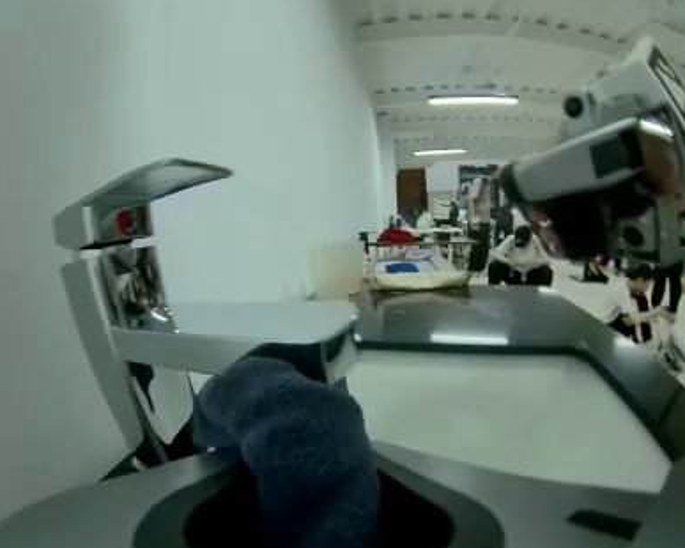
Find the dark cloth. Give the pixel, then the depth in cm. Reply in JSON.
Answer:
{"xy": [301, 462], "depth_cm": 5.7}

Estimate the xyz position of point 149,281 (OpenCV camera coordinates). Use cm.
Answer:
(-9.9, 0.2, 11.7)

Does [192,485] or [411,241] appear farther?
[411,241]

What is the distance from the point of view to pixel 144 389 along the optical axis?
0.342 feet

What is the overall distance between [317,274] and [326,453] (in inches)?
16.55

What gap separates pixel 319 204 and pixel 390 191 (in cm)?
390.8

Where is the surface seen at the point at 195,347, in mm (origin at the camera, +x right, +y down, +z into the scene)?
(-54, 26, 86)

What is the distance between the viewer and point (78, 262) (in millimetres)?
90

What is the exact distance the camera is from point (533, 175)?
5.23 inches

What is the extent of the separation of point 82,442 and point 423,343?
35.0cm

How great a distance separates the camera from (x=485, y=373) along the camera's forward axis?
264mm

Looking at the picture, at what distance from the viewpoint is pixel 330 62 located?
1030 mm

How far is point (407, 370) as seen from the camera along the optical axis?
28.4 centimetres

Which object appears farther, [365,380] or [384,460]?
[365,380]

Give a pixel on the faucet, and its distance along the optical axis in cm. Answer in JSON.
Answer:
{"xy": [144, 230], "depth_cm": 11.1}

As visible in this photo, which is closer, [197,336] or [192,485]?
[192,485]

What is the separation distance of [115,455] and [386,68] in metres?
4.075

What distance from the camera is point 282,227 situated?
500 millimetres

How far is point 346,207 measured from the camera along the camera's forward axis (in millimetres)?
1123
